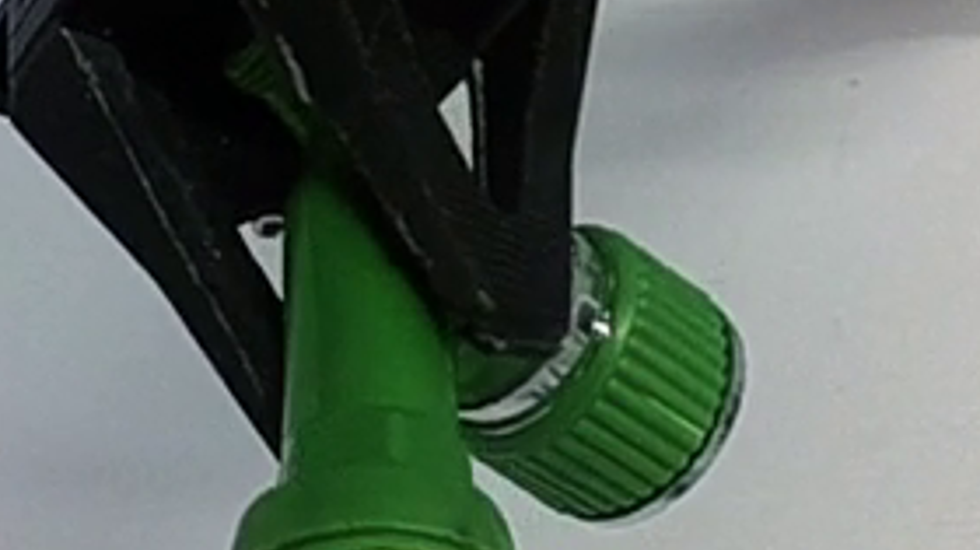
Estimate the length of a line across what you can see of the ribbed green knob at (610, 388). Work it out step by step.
True size ≈ 3.6 cm
Edge pixels: (526, 488), (696, 288)
Size in pixels = sqrt((696 - 526)^2 + (488 - 288)^2) = 262 px
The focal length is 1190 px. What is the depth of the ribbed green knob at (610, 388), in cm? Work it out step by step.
Distance = focal length * true size / size in pixels = 1190 * 3.6 / 262 = 16.4 cm
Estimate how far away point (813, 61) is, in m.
0.63
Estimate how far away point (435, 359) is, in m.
0.12
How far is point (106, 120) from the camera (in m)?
0.16
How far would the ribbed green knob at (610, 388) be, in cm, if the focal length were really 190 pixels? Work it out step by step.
Distance = focal length * true size / size in pixels = 190 * 3.6 / 262 = 2.6 cm
